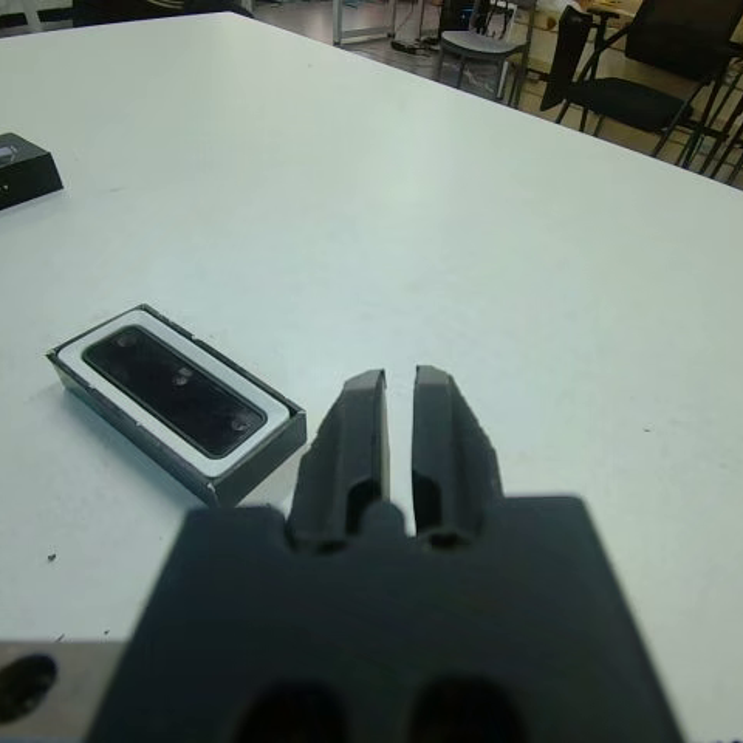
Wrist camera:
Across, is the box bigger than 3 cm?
Yes
